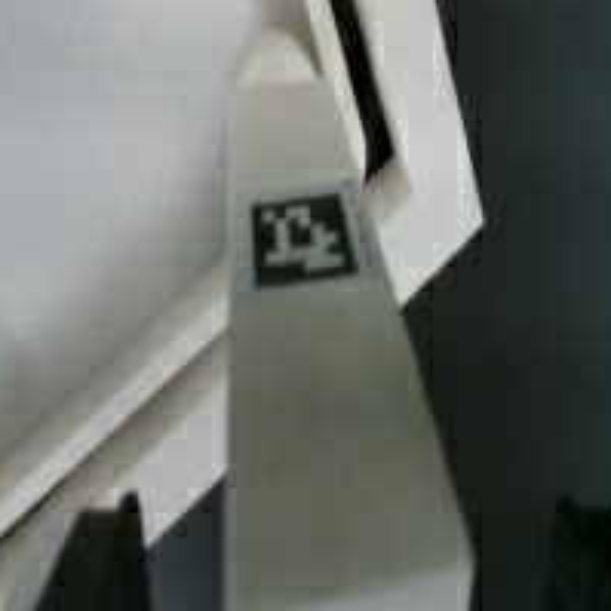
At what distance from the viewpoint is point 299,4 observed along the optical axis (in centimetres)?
17.9

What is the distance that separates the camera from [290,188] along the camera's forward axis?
111 millimetres

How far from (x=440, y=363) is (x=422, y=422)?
0.157 meters

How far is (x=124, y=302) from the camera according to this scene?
0.199 meters

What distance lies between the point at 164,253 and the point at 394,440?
0.478ft

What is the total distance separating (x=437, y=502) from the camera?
6.4 cm

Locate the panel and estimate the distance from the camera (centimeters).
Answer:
(90, 194), 19.0 centimeters

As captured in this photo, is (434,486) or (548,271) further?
(548,271)

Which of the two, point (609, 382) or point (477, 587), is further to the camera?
point (477, 587)

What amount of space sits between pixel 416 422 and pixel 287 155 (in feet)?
0.198

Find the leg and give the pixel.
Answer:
(320, 379)

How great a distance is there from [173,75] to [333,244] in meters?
0.108

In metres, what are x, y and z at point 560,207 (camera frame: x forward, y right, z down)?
(0.209, 0.111, -0.024)

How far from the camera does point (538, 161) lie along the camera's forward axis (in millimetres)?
203

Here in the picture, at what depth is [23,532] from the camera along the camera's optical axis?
205mm

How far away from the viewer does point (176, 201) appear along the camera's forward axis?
19.2 centimetres

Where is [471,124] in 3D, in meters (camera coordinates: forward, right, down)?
(0.197, 0.068, -0.042)

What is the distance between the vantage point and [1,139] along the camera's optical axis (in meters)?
0.183

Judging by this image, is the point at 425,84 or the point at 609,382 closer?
the point at 425,84
